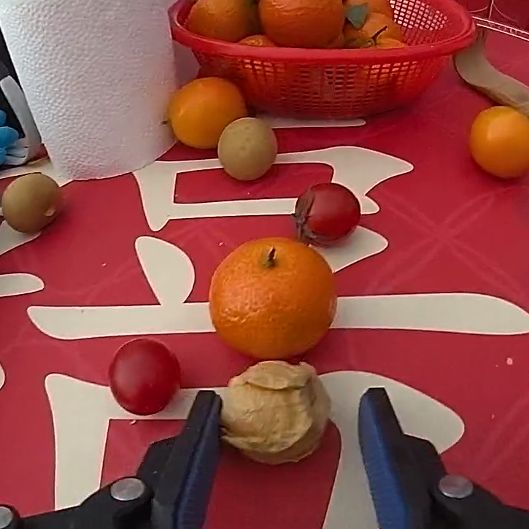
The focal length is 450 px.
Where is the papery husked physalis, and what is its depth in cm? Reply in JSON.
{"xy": [273, 414], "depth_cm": 10.6}
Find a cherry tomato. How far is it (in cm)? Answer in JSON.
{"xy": [145, 386], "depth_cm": 11.5}
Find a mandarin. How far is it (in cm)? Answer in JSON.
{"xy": [272, 295], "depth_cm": 11.9}
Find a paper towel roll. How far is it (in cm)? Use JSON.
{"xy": [88, 62], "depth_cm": 15.2}
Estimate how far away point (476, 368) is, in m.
0.14
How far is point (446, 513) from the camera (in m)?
0.07
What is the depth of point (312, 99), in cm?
19.3
